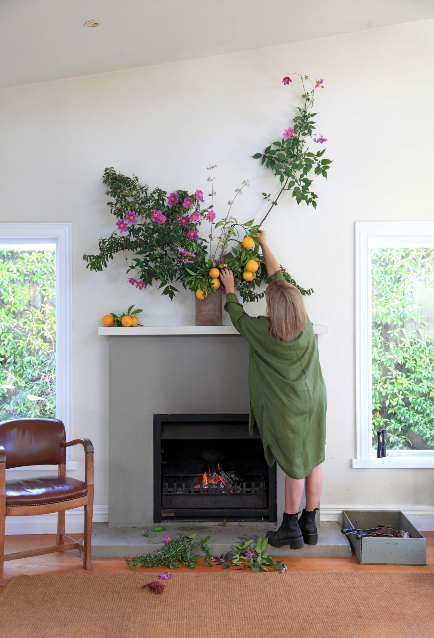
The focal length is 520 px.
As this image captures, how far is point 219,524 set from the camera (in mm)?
3098

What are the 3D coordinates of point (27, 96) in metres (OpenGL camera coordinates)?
(-1.19, 1.39, -3.23)

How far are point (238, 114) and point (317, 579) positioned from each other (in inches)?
107

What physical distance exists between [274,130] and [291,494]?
7.18 ft

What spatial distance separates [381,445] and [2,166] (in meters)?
2.95

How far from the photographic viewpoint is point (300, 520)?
116 inches

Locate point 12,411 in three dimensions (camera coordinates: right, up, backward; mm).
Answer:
(-1329, -602, -3357)

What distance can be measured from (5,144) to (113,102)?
2.37 feet

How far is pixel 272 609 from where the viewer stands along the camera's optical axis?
234cm

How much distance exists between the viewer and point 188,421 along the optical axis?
10.2 feet

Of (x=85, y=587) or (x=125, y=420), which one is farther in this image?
(x=125, y=420)

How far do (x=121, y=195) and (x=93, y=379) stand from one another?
3.77ft

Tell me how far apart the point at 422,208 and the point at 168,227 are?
1.61 metres

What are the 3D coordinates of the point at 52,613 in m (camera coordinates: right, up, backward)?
(-0.74, -1.32, -2.31)

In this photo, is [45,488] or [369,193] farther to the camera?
[369,193]

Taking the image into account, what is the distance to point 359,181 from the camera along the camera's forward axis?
327 cm

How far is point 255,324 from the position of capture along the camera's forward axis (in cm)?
277

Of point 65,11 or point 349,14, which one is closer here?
point 65,11

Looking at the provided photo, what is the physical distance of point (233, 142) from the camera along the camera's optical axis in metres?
3.26

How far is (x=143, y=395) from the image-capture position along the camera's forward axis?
3127 mm

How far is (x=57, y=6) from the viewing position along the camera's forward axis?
2395mm
